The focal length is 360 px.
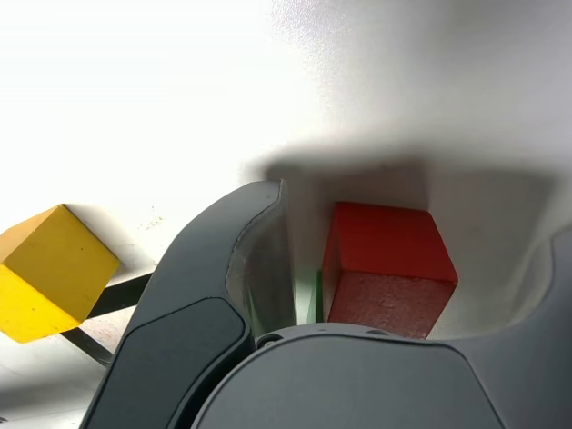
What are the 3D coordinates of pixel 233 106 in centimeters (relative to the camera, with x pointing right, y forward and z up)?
(-1.9, 12.8, 3.9)

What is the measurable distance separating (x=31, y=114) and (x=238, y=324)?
126 mm

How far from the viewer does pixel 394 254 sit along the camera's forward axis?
0.13 meters

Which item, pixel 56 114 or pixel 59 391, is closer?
pixel 56 114

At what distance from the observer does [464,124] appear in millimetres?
126

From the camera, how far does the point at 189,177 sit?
0.15 m

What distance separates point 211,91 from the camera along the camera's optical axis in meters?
0.12

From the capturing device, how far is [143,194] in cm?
15.5

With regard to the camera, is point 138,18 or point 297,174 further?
point 297,174

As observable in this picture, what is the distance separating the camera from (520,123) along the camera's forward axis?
0.407 ft

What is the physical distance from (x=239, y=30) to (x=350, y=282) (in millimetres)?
90

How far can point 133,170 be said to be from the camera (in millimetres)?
147

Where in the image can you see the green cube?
[315,293]

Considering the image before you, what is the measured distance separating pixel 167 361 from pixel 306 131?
0.307ft

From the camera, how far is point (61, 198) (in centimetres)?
15.9

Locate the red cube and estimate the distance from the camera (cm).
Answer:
(389, 267), 12.1 cm

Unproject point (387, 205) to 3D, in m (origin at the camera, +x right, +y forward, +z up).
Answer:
(0.043, 0.149, 0.004)

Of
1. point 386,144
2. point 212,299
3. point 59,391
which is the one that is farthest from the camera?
point 59,391

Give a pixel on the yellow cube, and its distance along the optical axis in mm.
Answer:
[46,270], 143 mm
